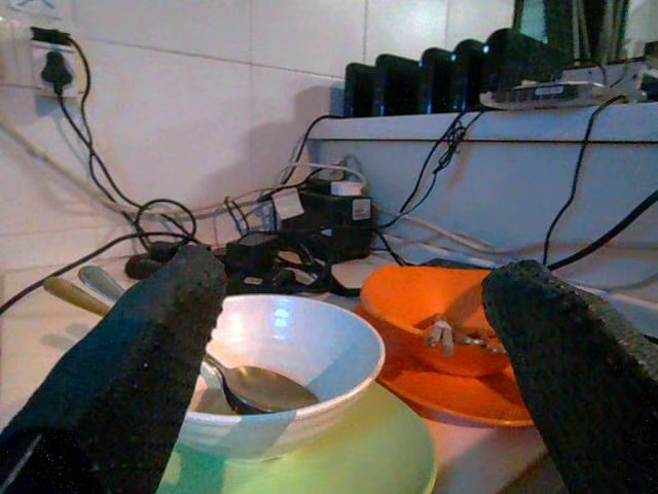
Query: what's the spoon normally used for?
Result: it's normally used for scooping up, stirring or serving food.
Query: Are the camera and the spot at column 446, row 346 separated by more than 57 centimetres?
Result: Nope
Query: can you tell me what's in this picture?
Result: two dark gripper fingers reach towards a couple of bowls on plates, with a tangle of cables and some black electronics against a tiled wall behind.
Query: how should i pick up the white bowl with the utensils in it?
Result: grip the rim gently and keep it level
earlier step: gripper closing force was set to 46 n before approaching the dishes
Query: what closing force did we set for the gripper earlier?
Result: the gripper closing force was set to 46 n.
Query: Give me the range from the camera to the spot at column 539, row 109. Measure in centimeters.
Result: 45.6
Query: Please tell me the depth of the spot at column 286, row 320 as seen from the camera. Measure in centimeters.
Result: 32.0
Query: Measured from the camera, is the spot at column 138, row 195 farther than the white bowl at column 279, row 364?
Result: Yep
